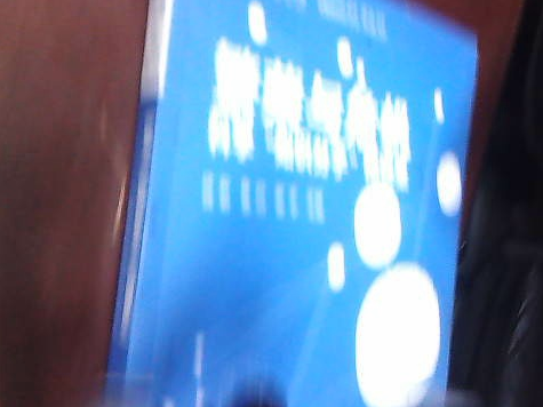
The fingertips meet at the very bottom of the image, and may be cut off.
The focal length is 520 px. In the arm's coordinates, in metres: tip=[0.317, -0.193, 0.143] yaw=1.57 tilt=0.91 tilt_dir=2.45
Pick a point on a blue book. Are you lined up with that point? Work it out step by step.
Blue book: pixel (284, 306)
Where the gripper would land, going straight down: (95, 336)
Gap right in the image ≈ 0.063 m
Gap up in the image ≈ 0.009 m
Image right, in the arm's axes = (cos(yaw), sin(yaw)) = (cos(1.57), sin(1.57)) = (0.001, 1.000)
Image up, in the arm's axes = (-sin(yaw), cos(yaw)) = (-1.000, 0.001)
Move = gap right * image right + gap up * image up = 0.063 * (0.001, 1.000) + 0.009 * (-1.000, 0.001) = (-0.009, 0.063) m
Target = tip + move = (0.317, -0.193) + (-0.009, 0.063) = (0.308, -0.130) m
Length of the move = sqrt((-0.009)^2 + 0.063^2) = 0.064 m
Lined up (within 0.02 m)? 0.064 >= 0.02, so no
